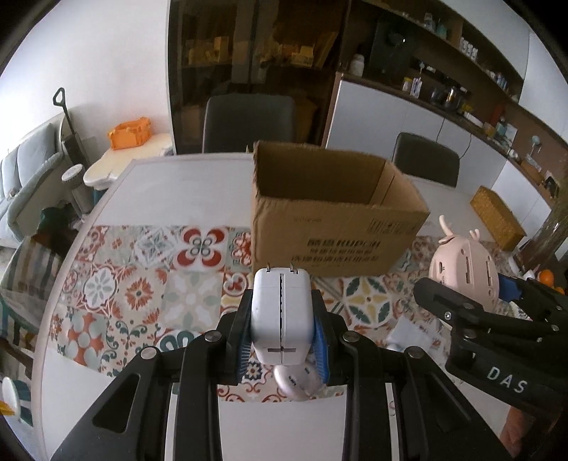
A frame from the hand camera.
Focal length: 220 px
Input: Please identify which of the cardboard box at [334, 213] and the white charger block at [283, 312] is nearest the camera.
Output: white charger block
Input: Set the gripper width for the white charger block at [283, 312]: how wide is it? In millimeters, please. Digits only.
Output: 29
Input: So how far away from us is the patterned tile cloth at [138, 287] in this picture? In millimeters, please. Digits only.
Output: 284
Input: If you measured straight from the white charger block at [283, 312] to the patterned tile cloth at [138, 287] with a ruler, what would you get? In millimeters, please. Digits only.
Output: 294
